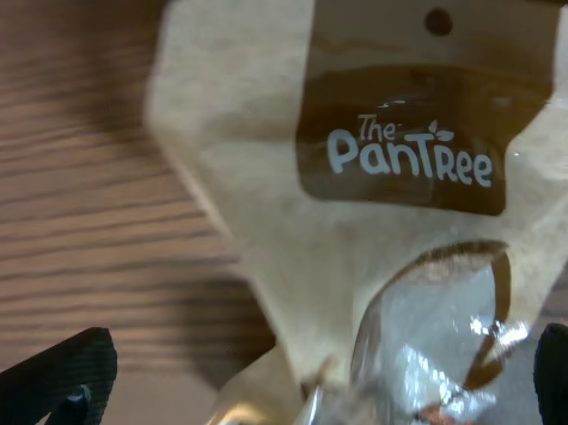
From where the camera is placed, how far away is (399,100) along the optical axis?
12.6cm

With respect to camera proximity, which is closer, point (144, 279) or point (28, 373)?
point (28, 373)

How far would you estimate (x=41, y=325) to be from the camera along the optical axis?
18.4 cm

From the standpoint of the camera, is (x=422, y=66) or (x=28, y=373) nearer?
(x=28, y=373)

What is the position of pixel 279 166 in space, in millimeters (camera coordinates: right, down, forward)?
(-2, -16, 138)

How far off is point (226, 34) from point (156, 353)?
0.465 ft

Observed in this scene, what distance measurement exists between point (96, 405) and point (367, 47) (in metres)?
0.12

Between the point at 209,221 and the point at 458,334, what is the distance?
106 millimetres

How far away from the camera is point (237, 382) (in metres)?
0.17

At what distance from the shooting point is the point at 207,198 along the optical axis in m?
0.15

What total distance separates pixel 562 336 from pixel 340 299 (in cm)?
7.8

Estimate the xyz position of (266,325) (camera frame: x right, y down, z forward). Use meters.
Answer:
(-0.008, 0.049, 0.170)

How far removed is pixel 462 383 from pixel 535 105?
108 millimetres

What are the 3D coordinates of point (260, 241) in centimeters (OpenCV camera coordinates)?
(-0.9, 1.1, 14.7)

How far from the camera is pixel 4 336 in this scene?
0.19 m

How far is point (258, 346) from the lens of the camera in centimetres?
17.4

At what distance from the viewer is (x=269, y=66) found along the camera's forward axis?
5.02 inches

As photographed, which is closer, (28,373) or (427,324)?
(28,373)

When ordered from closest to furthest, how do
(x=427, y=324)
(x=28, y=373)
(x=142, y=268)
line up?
(x=28, y=373) < (x=427, y=324) < (x=142, y=268)

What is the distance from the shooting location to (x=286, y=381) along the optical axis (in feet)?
0.52

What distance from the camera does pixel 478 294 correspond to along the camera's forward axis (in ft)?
0.47

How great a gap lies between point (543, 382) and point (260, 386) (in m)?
0.12

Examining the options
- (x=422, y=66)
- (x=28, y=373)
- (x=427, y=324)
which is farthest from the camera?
(x=427, y=324)
